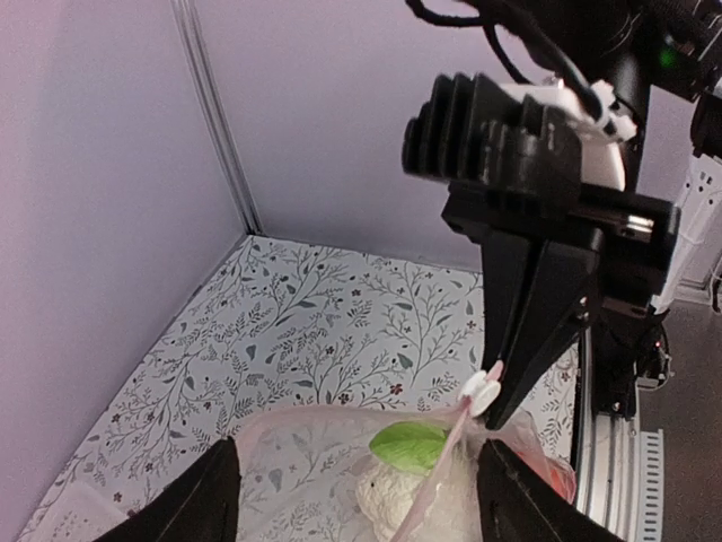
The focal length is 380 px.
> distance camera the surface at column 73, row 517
It's about 39.2 cm away.
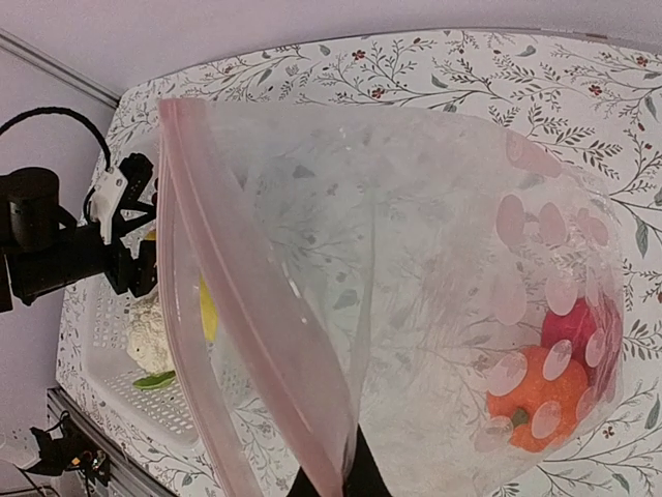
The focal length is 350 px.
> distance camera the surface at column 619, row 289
It's about 24.9 cm away.
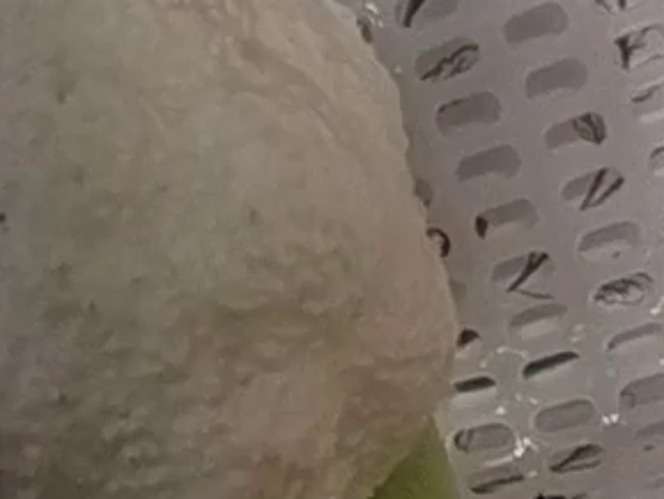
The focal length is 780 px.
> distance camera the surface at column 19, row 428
It's about 8.4 cm away.
